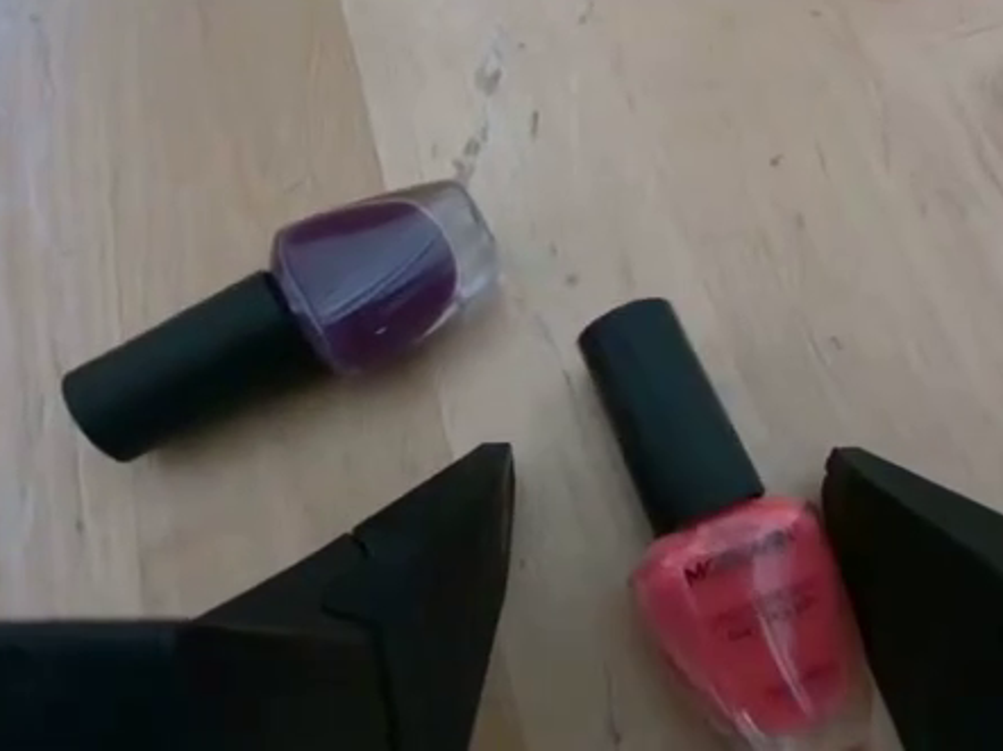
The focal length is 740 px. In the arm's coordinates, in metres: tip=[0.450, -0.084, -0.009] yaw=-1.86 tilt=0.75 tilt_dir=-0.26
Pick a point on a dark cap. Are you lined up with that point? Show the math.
Dark cap: pixel (686, 457)
Spot straight below the gripper: (663, 471)
Offset right in the picture ≈ 0.001 m
Offset up in the picture ≈ -0.003 m
Picture right, in the arm's axes = (cos(yaw), sin(yaw)) = (cos(-1.86), sin(-1.86)) = (-0.285, -0.958)
Picture up, in the arm's axes = (-sin(yaw), cos(yaw)) = (0.958, -0.285)
Move = offset right × picture right + offset up × picture up = 0.001 × (-0.285, -0.958) + (-0.003) × (0.958, -0.285) = (-0.003, 0.000) m
Goal = tip + move = (0.450, -0.084) + (-0.003, 0.000) = (0.447, -0.084) m
Length of the move = √((-0.003)² + 0.000²) = 0.003 m
Lined up (within 0.02 m)? 0.003 < 0.02, so yes
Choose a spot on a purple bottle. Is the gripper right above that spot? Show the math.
Purple bottle: pixel (384, 264)
Spot straight below the gripper: (663, 471)
Offset right in the picture ≈ -0.038 m
Offset up in the picture ≈ 0.022 m
Picture right, in the arm's axes = (cos(yaw), sin(yaw)) = (cos(-1.86), sin(-1.86)) = (-0.285, -0.958)
Picture up, in the arm's axes = (-sin(yaw), cos(yaw)) = (0.958, -0.285)
Move = offset right × picture right + offset up × picture up = -0.038 × (-0.285, -0.958) + 0.022 × (0.958, -0.285) = (0.032, 0.030) m
Goal = tip + move = (0.450, -0.084) + (0.032, 0.030) = (0.482, -0.054) m
Length of the move = √(0.032² + 0.030²) = 0.044 m
Lined up (within 0.02 m)? 0.044 ≥ 0.02, so no
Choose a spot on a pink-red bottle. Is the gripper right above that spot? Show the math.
Pink-red bottle: pixel (736, 577)
Spot straight below the gripper: (663, 471)
Offset right in the picture ≈ 0.006 m
Offset up in the picture ≈ -0.017 m
Picture right, in the arm's axes = (cos(yaw), sin(yaw)) = (cos(-1.86), sin(-1.86)) = (-0.285, -0.958)
Picture up, in the arm's axes = (-sin(yaw), cos(yaw)) = (0.958, -0.285)
Move = offset right × picture right + offset up × picture up = 0.006 × (-0.285, -0.958) + (-0.017) × (0.958, -0.285) = (-0.018, -0.001) m
Goal = tip + move = (0.450, -0.084) + (-0.018, -0.001) = (0.432, -0.085) m
Length of the move = √((-0.018)² + (-0.001)²) = 0.018 m
Lined up (within 0.02 m)? 0.018 < 0.02, so yes
